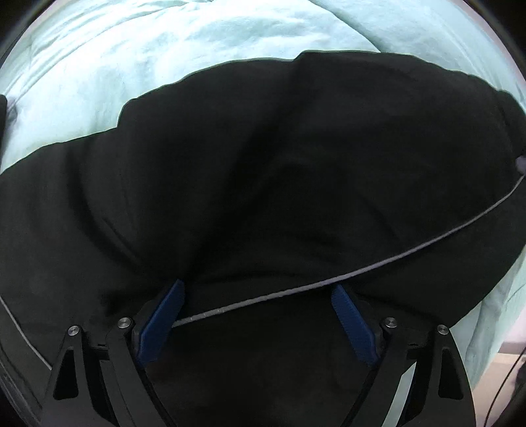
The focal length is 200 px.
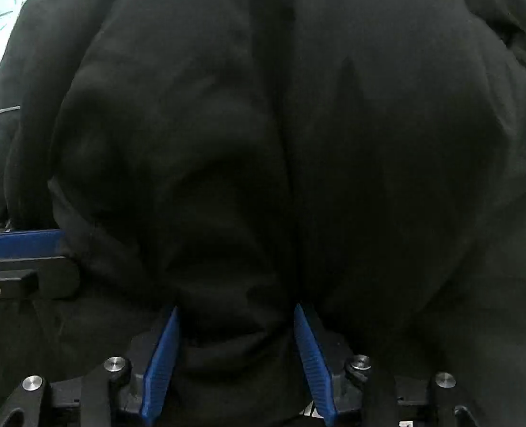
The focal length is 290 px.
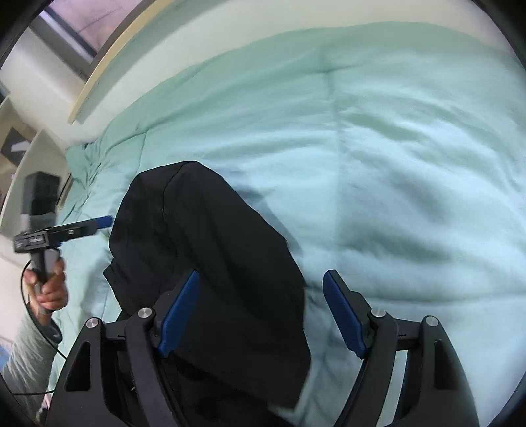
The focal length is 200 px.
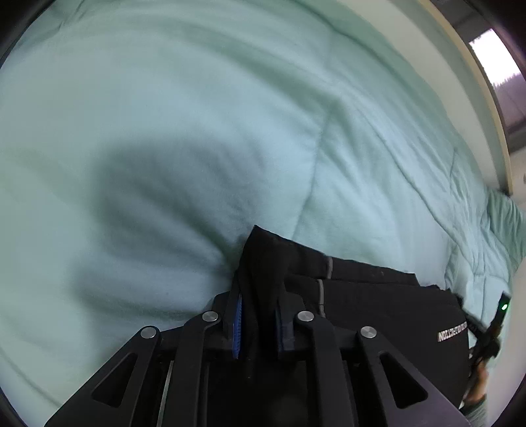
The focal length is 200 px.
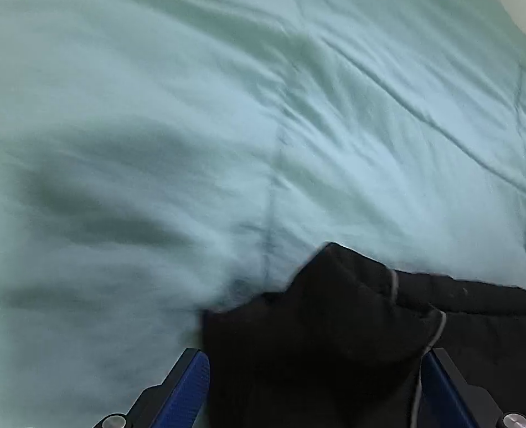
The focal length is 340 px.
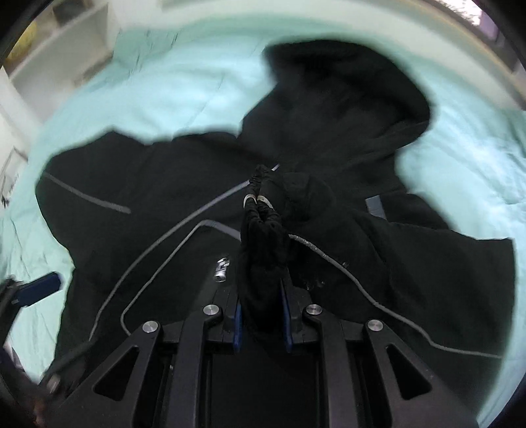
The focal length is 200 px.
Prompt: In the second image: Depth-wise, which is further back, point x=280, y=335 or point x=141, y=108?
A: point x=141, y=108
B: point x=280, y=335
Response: B

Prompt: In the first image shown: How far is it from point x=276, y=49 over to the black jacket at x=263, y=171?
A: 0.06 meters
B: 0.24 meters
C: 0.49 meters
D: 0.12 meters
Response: D

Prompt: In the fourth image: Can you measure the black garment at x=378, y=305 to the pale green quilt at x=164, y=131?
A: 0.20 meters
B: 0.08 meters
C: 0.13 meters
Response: A

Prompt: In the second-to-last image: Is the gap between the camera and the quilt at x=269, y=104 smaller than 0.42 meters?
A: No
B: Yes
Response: B

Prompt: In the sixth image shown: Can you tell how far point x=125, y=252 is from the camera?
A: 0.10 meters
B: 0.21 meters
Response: B

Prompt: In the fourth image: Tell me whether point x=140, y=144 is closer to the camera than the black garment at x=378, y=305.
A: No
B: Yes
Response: B

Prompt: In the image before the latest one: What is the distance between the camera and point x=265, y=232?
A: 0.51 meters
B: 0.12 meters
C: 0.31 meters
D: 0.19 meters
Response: D

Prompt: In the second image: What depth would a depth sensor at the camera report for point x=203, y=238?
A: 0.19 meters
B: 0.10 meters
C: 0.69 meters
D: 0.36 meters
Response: B

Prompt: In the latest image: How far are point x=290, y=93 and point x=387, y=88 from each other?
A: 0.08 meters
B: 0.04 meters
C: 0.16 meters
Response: C

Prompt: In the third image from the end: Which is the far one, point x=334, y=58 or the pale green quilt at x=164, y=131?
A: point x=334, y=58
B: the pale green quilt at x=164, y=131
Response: A

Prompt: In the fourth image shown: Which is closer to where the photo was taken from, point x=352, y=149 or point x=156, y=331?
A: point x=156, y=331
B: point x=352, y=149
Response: A

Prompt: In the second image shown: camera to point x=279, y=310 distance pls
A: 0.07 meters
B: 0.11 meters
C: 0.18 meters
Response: B

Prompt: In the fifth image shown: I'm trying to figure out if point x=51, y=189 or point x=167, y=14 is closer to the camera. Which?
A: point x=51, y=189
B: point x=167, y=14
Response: A

